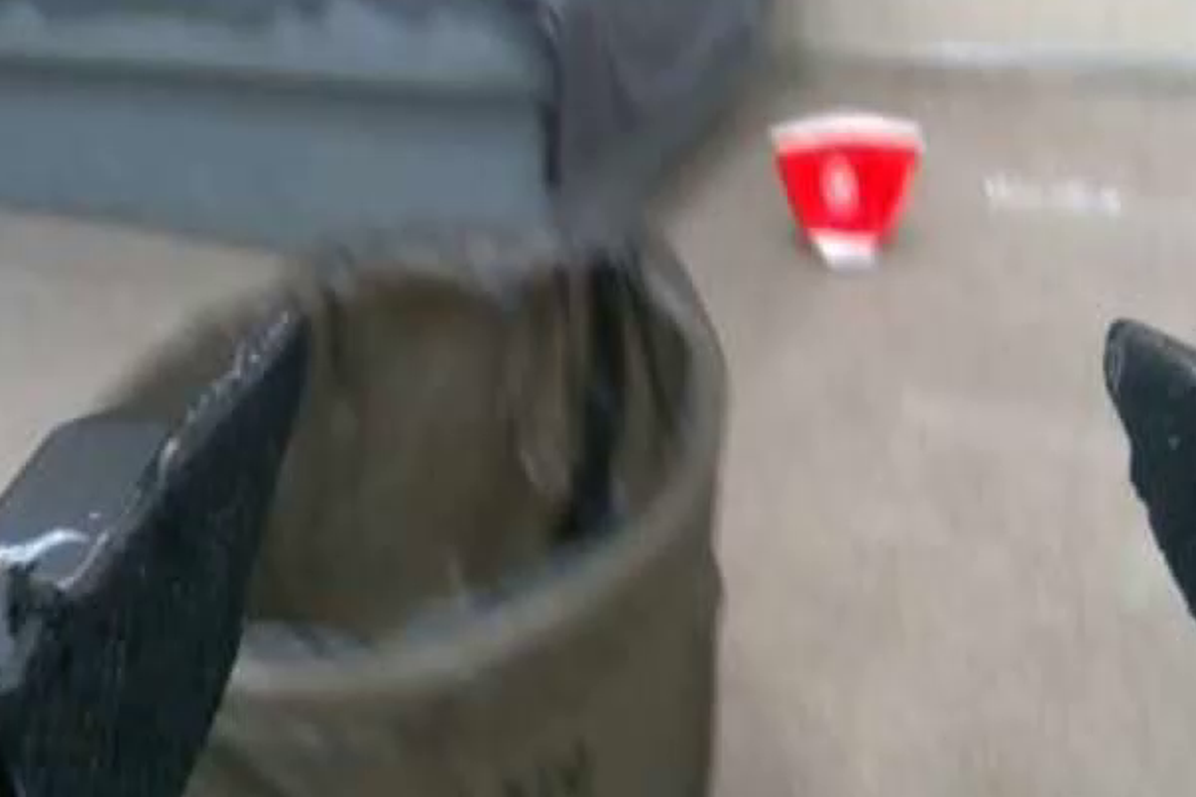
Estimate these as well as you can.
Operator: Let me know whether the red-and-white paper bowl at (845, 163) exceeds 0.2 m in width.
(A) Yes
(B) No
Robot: B
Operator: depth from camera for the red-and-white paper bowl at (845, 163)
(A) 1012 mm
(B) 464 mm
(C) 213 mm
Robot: A
